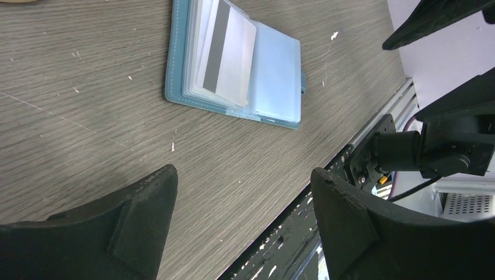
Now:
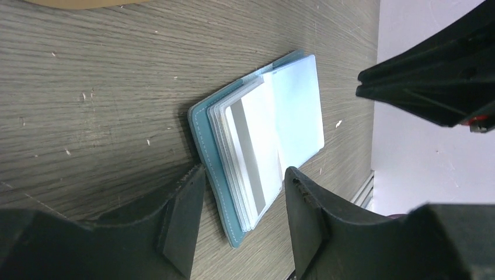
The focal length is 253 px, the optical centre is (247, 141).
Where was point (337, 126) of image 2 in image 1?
[332, 38]
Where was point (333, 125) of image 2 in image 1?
[326, 38]
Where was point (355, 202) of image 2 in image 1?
[389, 111]
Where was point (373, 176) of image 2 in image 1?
[413, 83]
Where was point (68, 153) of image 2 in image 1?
[77, 92]
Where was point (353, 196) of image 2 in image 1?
[384, 106]
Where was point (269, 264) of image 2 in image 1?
[283, 167]
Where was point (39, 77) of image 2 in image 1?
[43, 49]
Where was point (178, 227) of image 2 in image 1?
on the gripper
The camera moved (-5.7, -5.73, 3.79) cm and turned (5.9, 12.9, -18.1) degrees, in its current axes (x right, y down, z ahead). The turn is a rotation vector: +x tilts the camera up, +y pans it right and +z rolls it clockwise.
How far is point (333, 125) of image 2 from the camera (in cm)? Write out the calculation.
Same point in image 1: (326, 38)
Lens distortion: small
Without the rotation = (326, 38) rotated by (-5.9, -12.9, 18.1) degrees = (288, 90)
Disparity in x = 288 - 333 = -45 px
Pixels from centre = 288 - 247 = 41 px
Depth = (focal length * move right - pixels from centre * move ahead) / disparity = (253 * (-5.7) - 41 * 3.79) / (-45) = (-1442.1 - 155.39) / (-45) = -1597.49 / (-45) = 35.5 cm
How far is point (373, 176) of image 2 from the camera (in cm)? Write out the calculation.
Same point in image 1: (413, 83)
Lens distortion: small
Without the rotation = (413, 83) rotated by (-5.9, -12.9, 18.1) degrees = (345, 154)
Disparity in x = 345 - 373 = -28 px
Pixels from centre = 345 - 247 = 98 px
Depth = (focal length * move right - pixels from centre * move ahead) / disparity = (253 * (-5.7) - 98 * 3.79) / (-28) = (-1442.1 - 371.42) / (-28) = -1813.52 / (-28) = 64.8 cm
